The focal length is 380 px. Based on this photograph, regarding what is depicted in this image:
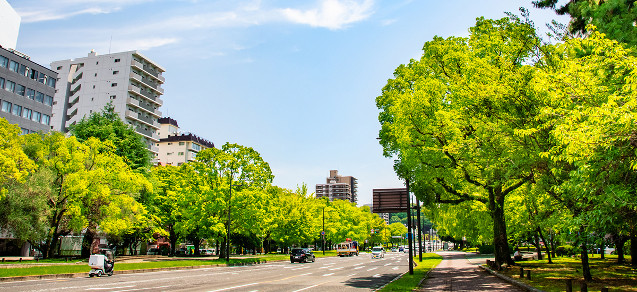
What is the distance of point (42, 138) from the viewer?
3575 cm

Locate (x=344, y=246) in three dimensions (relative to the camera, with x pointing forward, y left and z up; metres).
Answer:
(63.22, -4.39, -16.79)

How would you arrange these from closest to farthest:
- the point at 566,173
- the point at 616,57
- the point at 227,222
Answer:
the point at 616,57
the point at 566,173
the point at 227,222

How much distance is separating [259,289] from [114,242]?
3222 cm

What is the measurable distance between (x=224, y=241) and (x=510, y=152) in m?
31.9

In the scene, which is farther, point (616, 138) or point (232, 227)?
point (232, 227)

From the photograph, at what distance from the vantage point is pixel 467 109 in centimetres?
1731

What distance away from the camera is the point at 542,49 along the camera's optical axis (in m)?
14.8

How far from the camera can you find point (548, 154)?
407 inches

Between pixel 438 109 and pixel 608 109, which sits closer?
pixel 608 109

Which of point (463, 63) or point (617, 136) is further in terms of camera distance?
point (463, 63)

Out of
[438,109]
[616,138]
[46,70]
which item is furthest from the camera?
[46,70]

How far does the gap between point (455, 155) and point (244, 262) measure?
2293 centimetres

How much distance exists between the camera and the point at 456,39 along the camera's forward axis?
21656 millimetres

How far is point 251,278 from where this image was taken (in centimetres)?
1817

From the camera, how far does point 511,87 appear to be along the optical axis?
13883 mm

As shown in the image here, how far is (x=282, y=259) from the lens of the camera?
43.3 meters

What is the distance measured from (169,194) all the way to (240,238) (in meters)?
18.0

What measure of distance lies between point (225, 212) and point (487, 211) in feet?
75.5

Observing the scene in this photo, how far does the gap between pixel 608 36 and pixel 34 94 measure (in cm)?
6039

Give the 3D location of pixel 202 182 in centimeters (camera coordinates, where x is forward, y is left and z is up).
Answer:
(3619, 1108, -353)

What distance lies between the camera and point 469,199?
22844 mm

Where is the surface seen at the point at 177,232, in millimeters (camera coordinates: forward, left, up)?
(40406, 15037, -9260)
